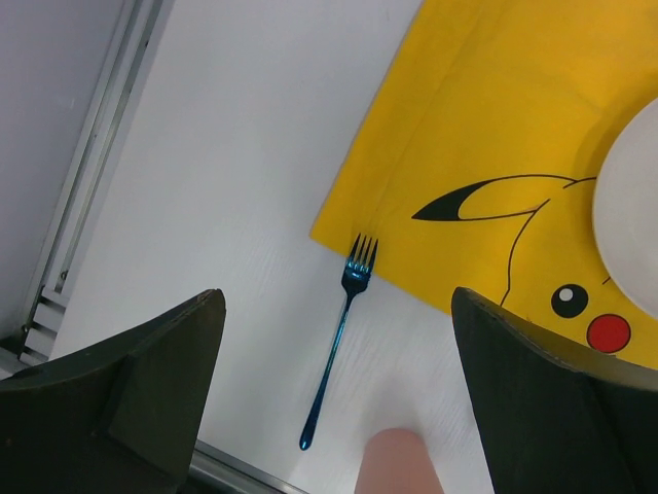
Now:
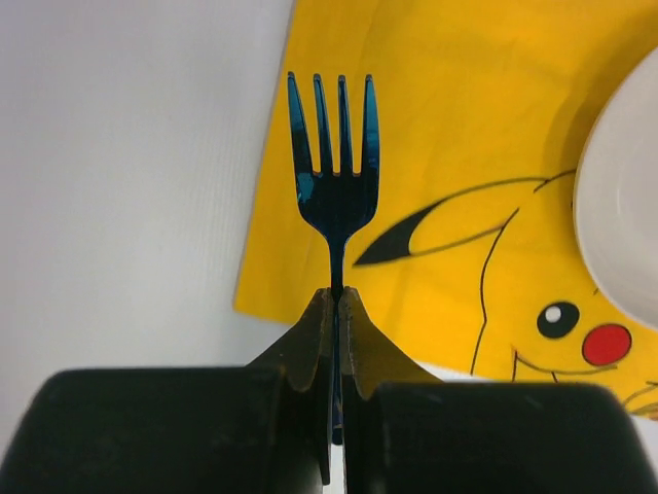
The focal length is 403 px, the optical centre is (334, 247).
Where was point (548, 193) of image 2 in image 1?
[574, 192]
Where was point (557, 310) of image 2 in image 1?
[570, 292]
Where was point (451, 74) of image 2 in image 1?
[514, 89]
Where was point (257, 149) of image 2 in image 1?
[361, 115]
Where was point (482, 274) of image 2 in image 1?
[512, 247]
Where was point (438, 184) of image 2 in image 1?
[490, 167]
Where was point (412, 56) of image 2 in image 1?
[488, 71]
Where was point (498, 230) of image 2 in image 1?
[530, 213]
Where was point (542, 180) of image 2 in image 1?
[571, 180]
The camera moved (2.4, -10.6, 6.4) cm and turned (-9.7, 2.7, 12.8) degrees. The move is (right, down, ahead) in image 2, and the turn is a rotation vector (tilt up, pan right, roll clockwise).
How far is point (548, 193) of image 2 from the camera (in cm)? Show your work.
Same point in image 1: (574, 192)
Lens distortion: small
Without the rotation = (574, 192) rotated by (9.7, -2.7, -12.8) degrees = (534, 71)
Parallax in y = 71 - 193 = -122 px
Pixels from centre = 71 - 247 = -176 px
Depth = (focal length * move down - pixels from centre * move ahead) / parallax = (403 * (-10.6) - (-176) * 6.4) / (-122) = (-4271.8 - (-1126.4)) / (-122) = -3145.4 / (-122) = 25.8 cm
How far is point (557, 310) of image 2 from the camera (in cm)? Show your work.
Same point in image 1: (570, 292)
Lens distortion: small
Without the rotation = (570, 292) rotated by (9.7, -2.7, -12.8) degrees = (543, 174)
Parallax in y = 174 - 310 = -136 px
Pixels from centre = 174 - 247 = -73 px
Depth = (focal length * move down - pixels from centre * move ahead) / parallax = (403 * (-10.6) - (-73) * 6.4) / (-136) = (-4271.8 - (-467.2)) / (-136) = -3804.6 / (-136) = 28.0 cm
